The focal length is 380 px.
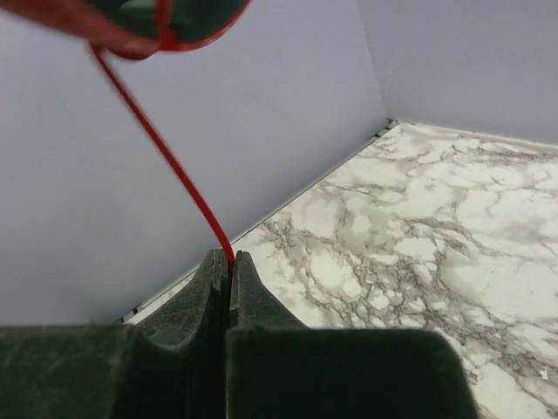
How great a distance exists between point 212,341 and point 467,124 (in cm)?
76.7

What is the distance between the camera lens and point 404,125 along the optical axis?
0.793m

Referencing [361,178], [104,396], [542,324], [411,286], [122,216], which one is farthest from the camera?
[361,178]

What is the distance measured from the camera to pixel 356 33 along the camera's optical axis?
756mm

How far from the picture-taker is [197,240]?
2.377 ft

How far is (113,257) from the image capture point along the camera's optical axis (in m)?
0.653

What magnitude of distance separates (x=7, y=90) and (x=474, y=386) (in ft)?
2.203

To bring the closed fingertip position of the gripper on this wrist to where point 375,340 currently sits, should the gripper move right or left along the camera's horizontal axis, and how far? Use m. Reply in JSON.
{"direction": "right", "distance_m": 0.027}

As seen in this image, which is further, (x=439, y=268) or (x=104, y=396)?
(x=439, y=268)

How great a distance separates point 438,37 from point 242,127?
35.9 cm

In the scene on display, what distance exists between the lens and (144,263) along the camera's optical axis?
0.686 m

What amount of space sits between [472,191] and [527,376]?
0.929 feet

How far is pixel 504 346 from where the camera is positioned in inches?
15.51

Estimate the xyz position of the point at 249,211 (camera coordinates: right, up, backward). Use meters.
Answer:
(-0.061, -0.004, -0.762)

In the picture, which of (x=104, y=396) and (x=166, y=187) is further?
(x=166, y=187)

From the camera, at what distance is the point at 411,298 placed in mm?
475

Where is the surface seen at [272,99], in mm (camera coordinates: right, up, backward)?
(-14, 206, -709)

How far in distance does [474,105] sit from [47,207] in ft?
2.385

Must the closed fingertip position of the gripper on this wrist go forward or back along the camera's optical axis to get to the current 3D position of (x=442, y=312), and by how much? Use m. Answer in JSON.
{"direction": "forward", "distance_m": 0.298}

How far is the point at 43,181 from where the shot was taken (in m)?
0.555

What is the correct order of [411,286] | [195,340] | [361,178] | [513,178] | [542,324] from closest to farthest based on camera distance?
[195,340] → [542,324] → [411,286] → [513,178] → [361,178]

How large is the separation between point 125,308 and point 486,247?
23.85 inches

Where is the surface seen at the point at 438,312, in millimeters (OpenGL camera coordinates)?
(181, -118, -449)

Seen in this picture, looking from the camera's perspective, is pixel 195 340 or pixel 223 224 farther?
pixel 223 224

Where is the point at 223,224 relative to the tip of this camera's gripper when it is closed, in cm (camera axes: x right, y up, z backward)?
(-9.3, -1.0, -59.4)

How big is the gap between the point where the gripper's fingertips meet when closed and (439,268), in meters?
0.412

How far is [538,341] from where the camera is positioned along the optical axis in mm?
386
